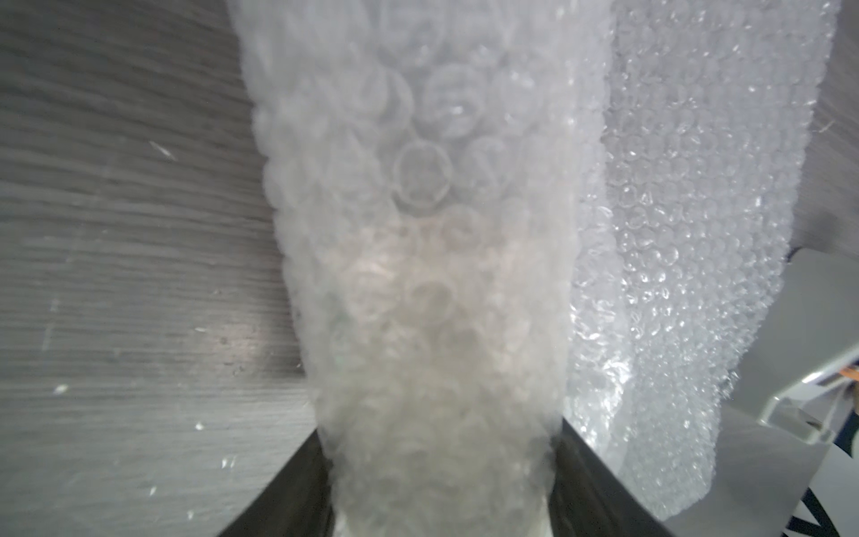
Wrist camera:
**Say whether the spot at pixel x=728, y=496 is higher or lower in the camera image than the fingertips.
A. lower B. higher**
A.

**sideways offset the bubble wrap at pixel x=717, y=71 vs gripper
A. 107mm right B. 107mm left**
A.

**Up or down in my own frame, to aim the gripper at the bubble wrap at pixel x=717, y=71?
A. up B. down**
A.

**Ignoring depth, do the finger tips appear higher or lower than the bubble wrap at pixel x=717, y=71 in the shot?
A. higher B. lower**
B.

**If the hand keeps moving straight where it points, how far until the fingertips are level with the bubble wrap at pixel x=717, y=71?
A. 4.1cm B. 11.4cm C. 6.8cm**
C.

